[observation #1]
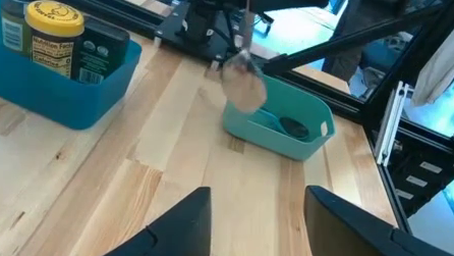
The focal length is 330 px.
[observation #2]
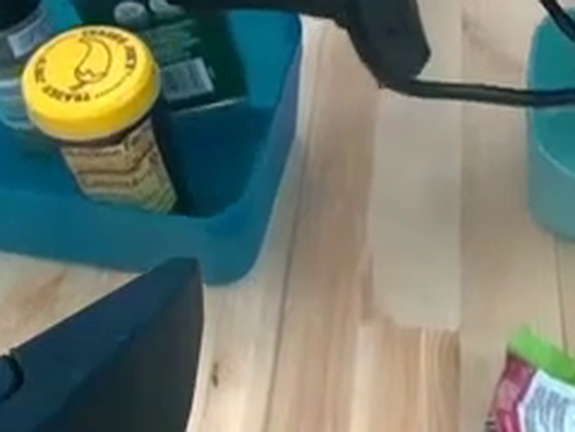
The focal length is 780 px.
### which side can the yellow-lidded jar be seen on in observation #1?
left

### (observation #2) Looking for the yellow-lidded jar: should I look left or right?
left

